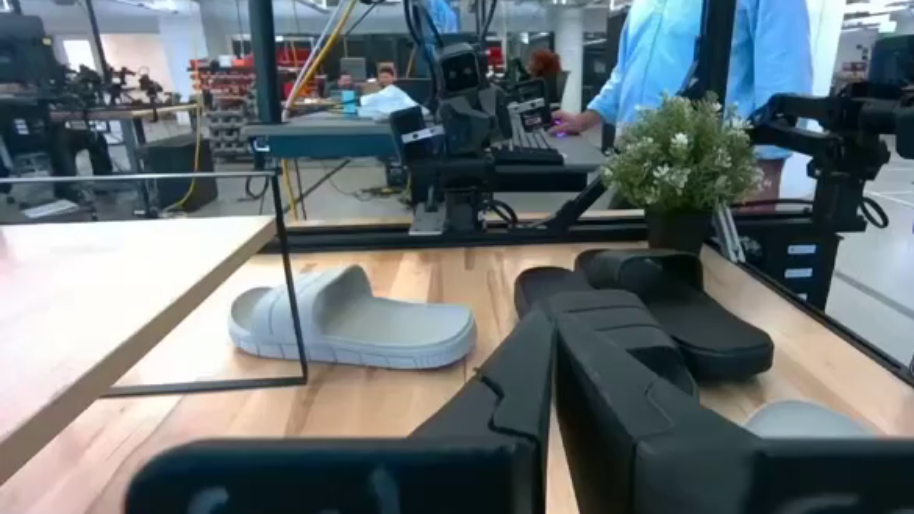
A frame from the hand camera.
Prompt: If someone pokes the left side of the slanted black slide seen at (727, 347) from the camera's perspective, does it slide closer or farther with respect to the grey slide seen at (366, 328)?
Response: Farther.

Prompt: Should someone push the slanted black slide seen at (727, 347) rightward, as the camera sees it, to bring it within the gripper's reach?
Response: No.

